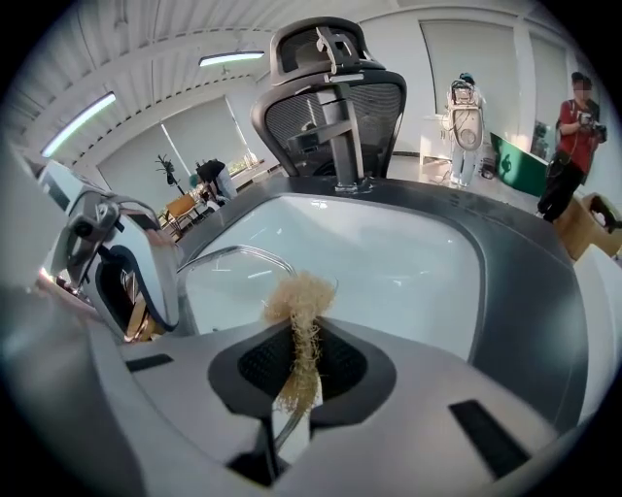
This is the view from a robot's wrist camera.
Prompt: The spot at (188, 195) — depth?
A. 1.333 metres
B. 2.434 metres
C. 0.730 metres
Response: B.

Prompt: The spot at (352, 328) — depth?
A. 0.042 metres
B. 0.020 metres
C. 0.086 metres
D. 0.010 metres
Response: C.

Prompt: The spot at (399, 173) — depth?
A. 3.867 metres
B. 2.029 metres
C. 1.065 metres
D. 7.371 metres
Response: B.

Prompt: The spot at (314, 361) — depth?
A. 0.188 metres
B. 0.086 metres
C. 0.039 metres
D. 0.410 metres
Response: B.

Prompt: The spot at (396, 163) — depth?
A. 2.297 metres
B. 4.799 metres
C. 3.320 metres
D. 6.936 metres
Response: A.

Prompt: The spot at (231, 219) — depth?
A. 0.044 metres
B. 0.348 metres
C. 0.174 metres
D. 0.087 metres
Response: B.

